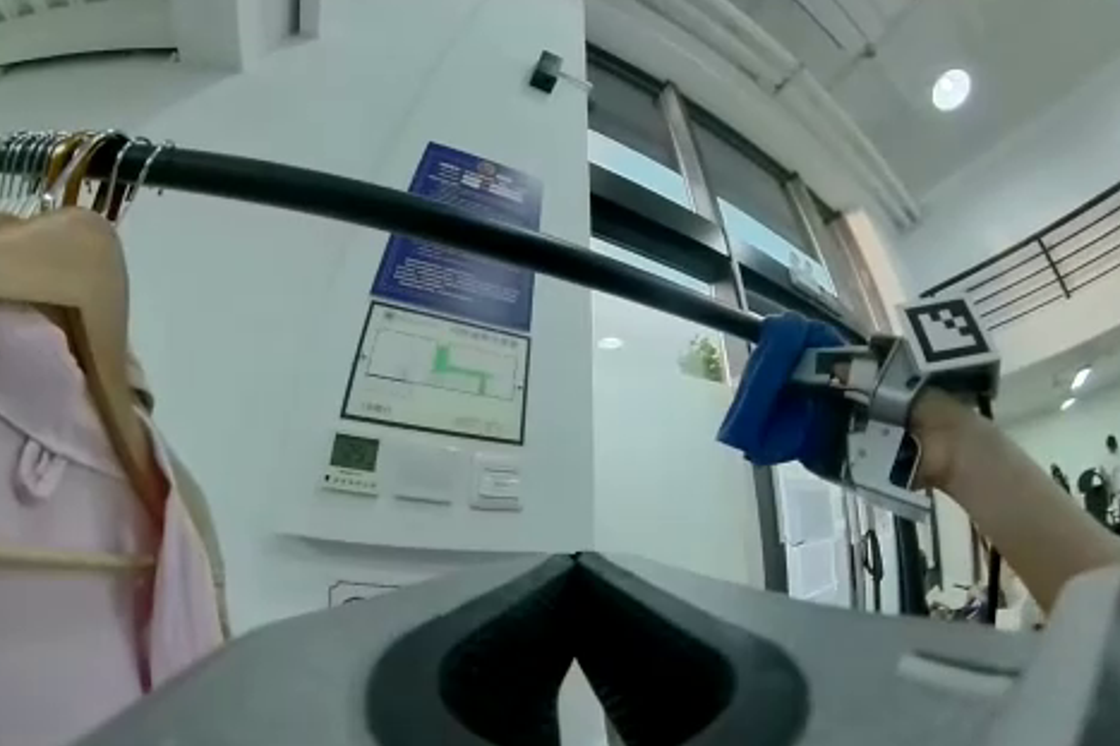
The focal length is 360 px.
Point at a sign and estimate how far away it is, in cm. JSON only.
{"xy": [423, 373], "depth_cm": 57.1}
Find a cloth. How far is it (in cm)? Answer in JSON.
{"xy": [775, 420], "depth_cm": 27.1}
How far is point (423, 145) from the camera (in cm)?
72.8
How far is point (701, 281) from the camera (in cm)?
172.9
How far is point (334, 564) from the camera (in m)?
0.446
